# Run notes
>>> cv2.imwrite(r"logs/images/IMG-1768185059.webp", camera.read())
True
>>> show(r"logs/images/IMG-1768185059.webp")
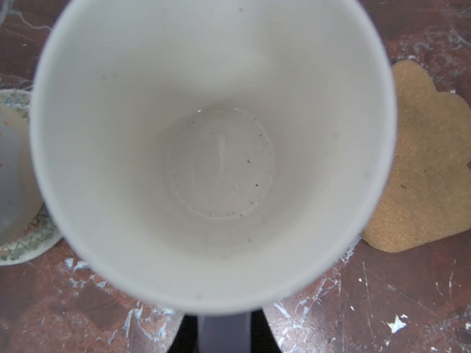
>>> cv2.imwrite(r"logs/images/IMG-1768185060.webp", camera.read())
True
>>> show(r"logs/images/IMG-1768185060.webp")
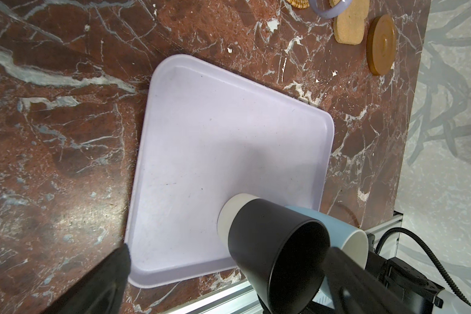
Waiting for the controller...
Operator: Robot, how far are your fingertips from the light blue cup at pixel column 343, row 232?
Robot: 20.1 cm
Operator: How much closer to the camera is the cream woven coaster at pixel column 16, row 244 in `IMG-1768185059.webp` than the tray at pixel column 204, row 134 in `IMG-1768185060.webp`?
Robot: 10.6 cm
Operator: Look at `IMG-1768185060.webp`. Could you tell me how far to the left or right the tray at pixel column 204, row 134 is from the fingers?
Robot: left: 2.3 cm
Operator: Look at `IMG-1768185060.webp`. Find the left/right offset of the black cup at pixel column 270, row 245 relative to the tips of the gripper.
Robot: right: 4.0 cm
